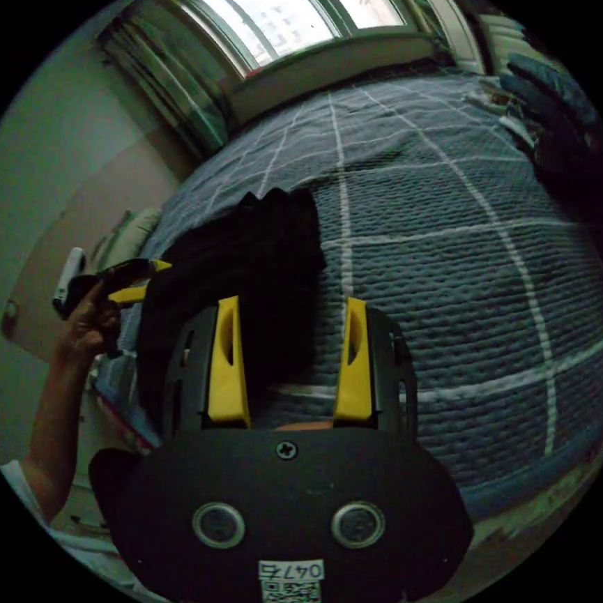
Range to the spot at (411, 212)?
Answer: 249 millimetres.
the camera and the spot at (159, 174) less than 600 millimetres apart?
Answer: No.
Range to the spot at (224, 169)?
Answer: 819 millimetres.
